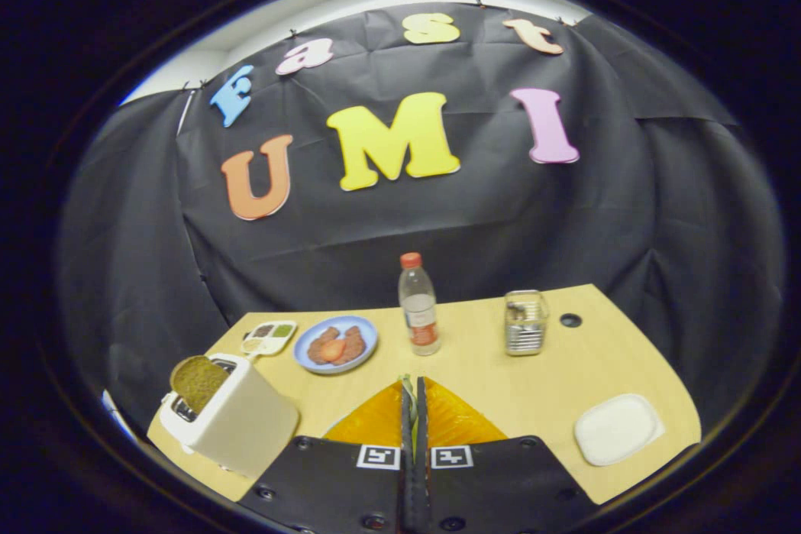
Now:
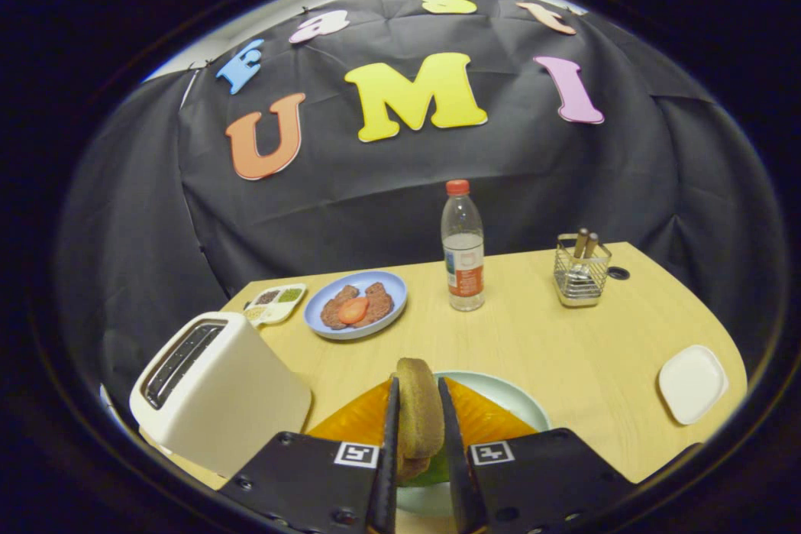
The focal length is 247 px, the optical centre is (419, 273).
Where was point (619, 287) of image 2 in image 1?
[567, 335]
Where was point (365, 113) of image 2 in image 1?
[346, 162]
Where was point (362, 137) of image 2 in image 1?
[344, 186]
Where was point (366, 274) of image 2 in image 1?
[346, 318]
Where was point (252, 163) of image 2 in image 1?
[246, 204]
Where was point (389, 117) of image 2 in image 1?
[367, 166]
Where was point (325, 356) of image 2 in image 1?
[309, 386]
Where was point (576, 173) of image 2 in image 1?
[546, 216]
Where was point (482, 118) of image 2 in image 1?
[455, 166]
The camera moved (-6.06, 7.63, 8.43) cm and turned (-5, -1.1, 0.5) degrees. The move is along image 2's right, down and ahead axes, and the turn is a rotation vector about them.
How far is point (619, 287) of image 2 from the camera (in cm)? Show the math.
In image 1: (567, 335)
Lens distortion: too large to triangulate
Estimated depth ≈ 35.6 cm
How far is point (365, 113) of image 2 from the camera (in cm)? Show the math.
In image 1: (346, 162)
Lens distortion: too large to triangulate
Estimated depth ≈ 54.1 cm
